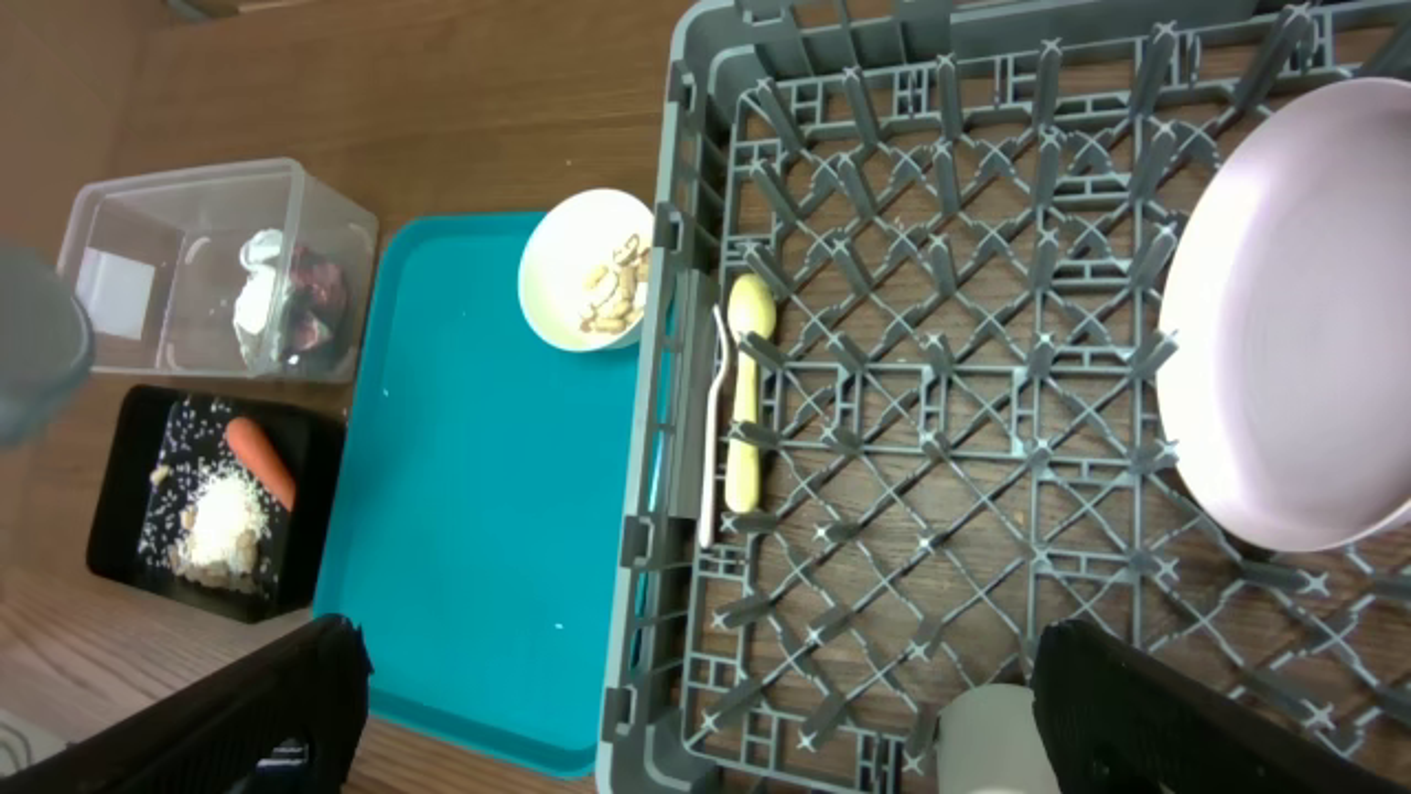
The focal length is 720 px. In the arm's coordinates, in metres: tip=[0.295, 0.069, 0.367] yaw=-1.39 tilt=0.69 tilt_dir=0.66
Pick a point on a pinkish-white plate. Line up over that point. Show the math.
Pinkish-white plate: at (1286, 305)
Spot straight below the gripper: (917, 552)
Offset right in the picture ≈ 0.165 m
Offset up in the picture ≈ 0.111 m
Picture right, in the arm's axes = (cos(yaw), sin(yaw)) = (cos(-1.39), sin(-1.39)) = (0.180, -0.984)
Picture up, in the arm's axes = (-sin(yaw), cos(yaw)) = (0.984, 0.180)
Move = offset right × picture right + offset up × picture up = 0.165 × (0.180, -0.984) + 0.111 × (0.984, 0.180) = (0.139, -0.142) m
New position = tip + move = (0.295, 0.069) + (0.139, -0.142) = (0.434, -0.073) m
Distance to move = √(0.139² + (-0.142)²) = 0.199 m
Lined up to begin with (within 0.02 m)? 0.199 ≥ 0.02, so no
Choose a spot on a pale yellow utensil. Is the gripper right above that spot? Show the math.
Pale yellow utensil: at (752, 316)
Spot straight below the gripper: (917, 552)
Offset right in the picture ≈ -0.096 m
Offset up in the picture ≈ 0.149 m
Picture right, in the arm's axes = (cos(yaw), sin(yaw)) = (cos(-1.39), sin(-1.39)) = (0.180, -0.984)
Picture up, in the arm's axes = (-sin(yaw), cos(yaw)) = (0.984, 0.180)
Move = offset right × picture right + offset up × picture up = -0.096 × (0.180, -0.984) + 0.149 × (0.984, 0.180) = (0.129, 0.121) m
New position = tip + move = (0.295, 0.069) + (0.129, 0.121) = (0.424, 0.190) m
Distance to move = √(0.129² + 0.121²) = 0.177 m
Lined up (within 0.02 m)? 0.177 ≥ 0.02, so no
